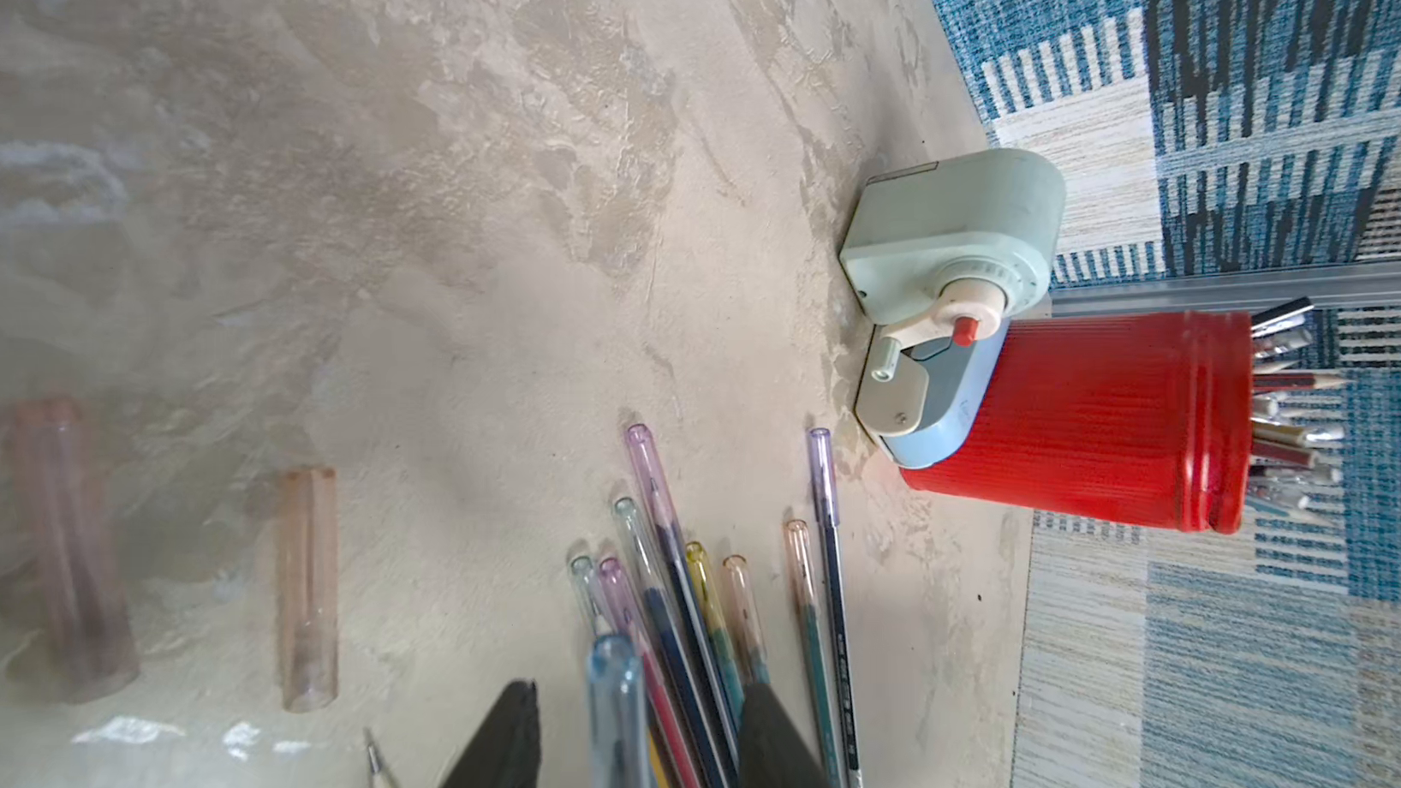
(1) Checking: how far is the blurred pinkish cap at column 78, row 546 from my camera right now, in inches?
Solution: Maybe 3.9 in.
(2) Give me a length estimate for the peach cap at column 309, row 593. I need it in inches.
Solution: That's around 1.9 in.
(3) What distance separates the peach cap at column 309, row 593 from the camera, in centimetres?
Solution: Somewhere near 12.4 cm.
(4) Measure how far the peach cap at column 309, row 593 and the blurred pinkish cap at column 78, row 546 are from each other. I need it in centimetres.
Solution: It comes to 3.9 cm.
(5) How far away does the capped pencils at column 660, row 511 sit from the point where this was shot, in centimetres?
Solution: Looks like 19.5 cm.
